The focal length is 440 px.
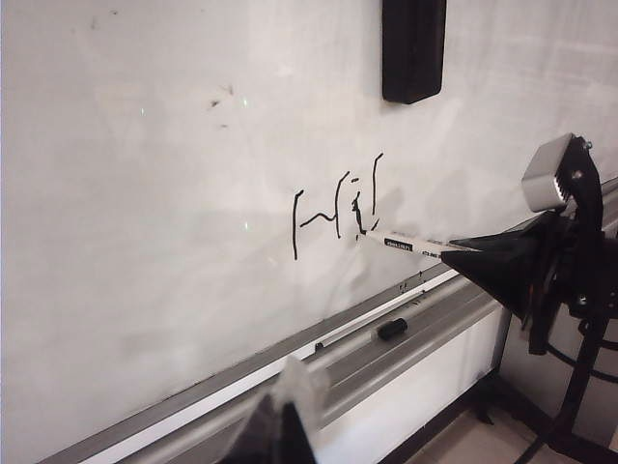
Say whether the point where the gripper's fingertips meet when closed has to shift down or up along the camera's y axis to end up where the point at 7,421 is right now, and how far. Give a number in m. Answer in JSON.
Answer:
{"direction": "down", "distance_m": 0.034}

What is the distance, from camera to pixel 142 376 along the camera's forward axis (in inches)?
12.97

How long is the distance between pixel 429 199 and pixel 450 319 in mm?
145

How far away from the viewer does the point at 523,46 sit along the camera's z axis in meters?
0.50

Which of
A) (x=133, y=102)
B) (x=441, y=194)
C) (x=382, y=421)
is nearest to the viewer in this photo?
(x=133, y=102)

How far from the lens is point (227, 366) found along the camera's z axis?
0.38 meters

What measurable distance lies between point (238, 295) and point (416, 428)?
1.29m

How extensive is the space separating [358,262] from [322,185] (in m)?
0.11

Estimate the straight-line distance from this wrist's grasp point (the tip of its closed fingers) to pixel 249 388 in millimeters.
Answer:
199

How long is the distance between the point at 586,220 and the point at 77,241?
332mm

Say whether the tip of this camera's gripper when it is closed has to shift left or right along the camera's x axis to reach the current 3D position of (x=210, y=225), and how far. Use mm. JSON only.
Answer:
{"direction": "left", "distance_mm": 58}

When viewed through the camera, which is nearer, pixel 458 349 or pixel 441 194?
pixel 441 194

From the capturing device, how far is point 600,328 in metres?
0.31

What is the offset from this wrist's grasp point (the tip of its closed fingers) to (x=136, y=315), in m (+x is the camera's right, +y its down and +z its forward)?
(-0.107, -0.028, 0.089)

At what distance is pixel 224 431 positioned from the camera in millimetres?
376

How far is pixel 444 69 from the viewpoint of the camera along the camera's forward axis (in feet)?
1.39

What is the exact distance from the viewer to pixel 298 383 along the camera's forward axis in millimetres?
419

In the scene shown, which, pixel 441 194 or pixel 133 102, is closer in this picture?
pixel 133 102

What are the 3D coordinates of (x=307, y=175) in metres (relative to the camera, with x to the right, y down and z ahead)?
(-0.007, -0.048, 0.361)

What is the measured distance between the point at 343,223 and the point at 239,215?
11.6 centimetres

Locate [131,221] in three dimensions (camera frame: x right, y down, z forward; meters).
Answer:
(-0.117, -0.008, 0.279)

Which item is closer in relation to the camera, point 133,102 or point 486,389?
point 133,102

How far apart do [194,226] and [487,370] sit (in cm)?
163.4

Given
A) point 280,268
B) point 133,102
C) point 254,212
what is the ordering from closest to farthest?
1. point 133,102
2. point 254,212
3. point 280,268

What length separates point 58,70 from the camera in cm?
22.5

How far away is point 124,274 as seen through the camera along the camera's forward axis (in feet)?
0.95

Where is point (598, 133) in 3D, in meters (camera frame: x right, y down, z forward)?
(0.485, -0.172, 0.753)
